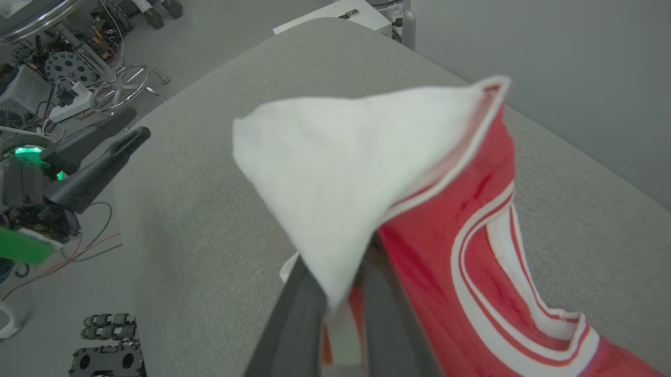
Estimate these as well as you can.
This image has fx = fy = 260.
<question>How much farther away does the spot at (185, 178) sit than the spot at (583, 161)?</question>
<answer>0.097 metres.</answer>
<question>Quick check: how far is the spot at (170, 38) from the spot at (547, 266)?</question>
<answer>1.927 metres.</answer>
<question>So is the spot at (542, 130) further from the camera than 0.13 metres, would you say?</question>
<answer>Yes.</answer>
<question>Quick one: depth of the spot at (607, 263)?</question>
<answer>0.202 metres.</answer>
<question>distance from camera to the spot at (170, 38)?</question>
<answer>1.463 metres.</answer>
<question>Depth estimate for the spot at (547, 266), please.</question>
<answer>0.208 metres.</answer>
